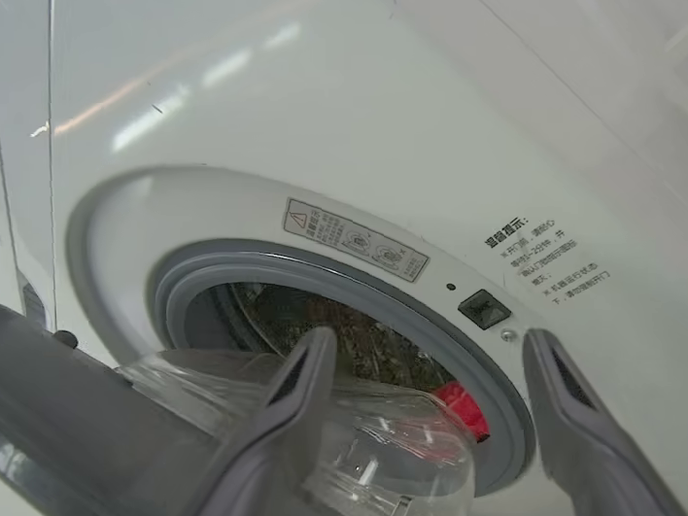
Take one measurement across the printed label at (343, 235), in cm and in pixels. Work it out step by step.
True size ≈ 8.0 cm
Edge pixels: (285, 212), (423, 268)
Size in pixels = √((423 - 285)² + (268 - 212)²) = 149 px
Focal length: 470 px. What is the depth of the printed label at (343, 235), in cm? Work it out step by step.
Distance from the camera = focal length · true size / size in pixels = 470 · 8.0 / 149 = 25.2 cm
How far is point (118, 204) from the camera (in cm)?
29.4
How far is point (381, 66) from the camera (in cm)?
16.0
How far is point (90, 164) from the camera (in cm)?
25.6
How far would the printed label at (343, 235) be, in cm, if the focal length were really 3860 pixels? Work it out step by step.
Distance from the camera = focal length · true size / size in pixels = 3860 · 8.0 / 149 = 207.2 cm
